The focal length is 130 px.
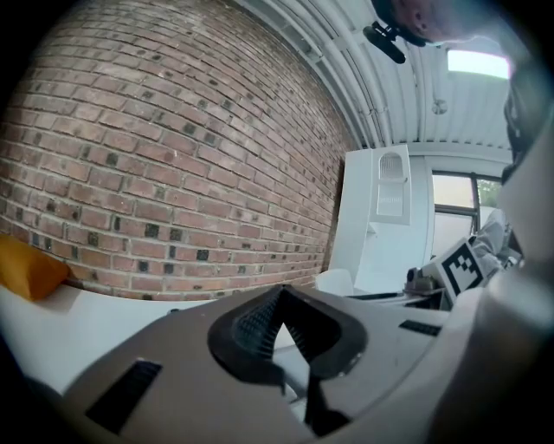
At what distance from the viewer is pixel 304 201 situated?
79.2 centimetres

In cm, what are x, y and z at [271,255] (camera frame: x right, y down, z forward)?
(-3.7, 17.5, 65.0)

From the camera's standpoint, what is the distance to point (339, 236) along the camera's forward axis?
1.00 m

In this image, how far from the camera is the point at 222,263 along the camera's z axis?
1.557ft

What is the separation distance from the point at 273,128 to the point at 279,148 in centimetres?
10.6

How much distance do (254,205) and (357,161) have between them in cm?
103.8

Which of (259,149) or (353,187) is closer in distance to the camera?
(259,149)

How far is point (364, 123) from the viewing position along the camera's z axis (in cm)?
123.2

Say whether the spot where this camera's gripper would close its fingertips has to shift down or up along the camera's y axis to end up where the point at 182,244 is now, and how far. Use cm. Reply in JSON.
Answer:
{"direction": "down", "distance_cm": 2.6}

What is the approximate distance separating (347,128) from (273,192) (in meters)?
1.50

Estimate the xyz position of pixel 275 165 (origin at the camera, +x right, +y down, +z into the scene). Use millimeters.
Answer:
(-14, -274, 608)

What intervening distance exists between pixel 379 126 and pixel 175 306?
234.1 cm

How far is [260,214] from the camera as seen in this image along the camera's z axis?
57.9 centimetres

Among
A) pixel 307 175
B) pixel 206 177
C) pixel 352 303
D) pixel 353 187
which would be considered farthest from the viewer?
pixel 353 187

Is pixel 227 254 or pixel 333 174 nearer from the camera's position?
pixel 227 254

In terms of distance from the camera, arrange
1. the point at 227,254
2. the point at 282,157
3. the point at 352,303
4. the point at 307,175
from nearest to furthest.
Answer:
the point at 352,303 → the point at 227,254 → the point at 282,157 → the point at 307,175

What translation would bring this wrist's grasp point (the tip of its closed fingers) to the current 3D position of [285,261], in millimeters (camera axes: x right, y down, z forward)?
(30, 179, 620)

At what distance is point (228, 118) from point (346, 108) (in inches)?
59.70

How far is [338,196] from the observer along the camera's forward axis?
3.826ft

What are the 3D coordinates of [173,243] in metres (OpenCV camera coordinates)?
(-0.338, 0.071, 0.351)

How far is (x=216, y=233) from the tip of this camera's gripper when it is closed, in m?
0.41

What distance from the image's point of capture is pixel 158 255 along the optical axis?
1.046ft

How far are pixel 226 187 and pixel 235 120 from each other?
11.29 inches

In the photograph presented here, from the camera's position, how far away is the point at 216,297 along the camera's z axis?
1.514ft

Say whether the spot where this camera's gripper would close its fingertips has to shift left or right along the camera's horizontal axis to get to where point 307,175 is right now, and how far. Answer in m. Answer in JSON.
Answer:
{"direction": "right", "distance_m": 0.177}

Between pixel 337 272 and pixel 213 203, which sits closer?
pixel 213 203

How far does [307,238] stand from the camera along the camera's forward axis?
0.86 m
